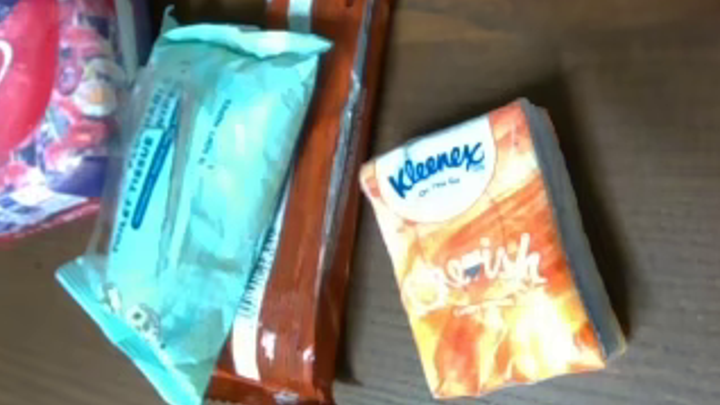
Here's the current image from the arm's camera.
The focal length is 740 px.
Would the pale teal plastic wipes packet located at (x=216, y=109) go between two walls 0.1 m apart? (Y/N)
Y
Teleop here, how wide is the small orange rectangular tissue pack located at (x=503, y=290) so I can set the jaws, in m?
0.053 m
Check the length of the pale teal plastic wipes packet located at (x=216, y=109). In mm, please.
116 mm
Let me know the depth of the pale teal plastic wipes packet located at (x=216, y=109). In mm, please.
223 mm
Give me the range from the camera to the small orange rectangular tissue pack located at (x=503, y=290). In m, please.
0.195 m
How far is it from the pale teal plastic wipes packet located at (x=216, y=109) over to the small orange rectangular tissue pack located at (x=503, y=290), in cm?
9.9 cm
